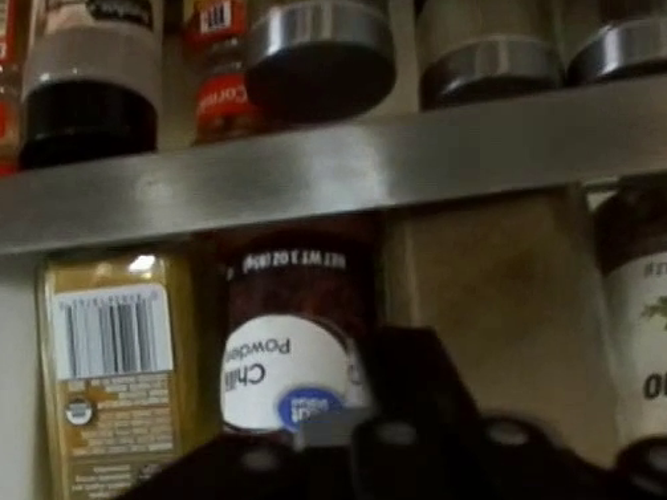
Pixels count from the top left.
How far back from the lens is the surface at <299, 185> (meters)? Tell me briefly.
From where the picture was taken, the surface at <299, 185> is about 0.249 m away.

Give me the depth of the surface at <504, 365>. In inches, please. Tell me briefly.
The camera is separated from the surface at <504, 365> by 9.2 in.

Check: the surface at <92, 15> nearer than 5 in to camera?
no

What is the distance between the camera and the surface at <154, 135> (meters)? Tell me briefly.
From the lens, the surface at <154, 135> is about 0.299 m away.

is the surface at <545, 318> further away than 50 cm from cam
no

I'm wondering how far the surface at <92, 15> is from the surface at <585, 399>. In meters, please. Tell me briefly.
Taking depth into account, the surface at <585, 399> and the surface at <92, 15> are 0.182 m apart.

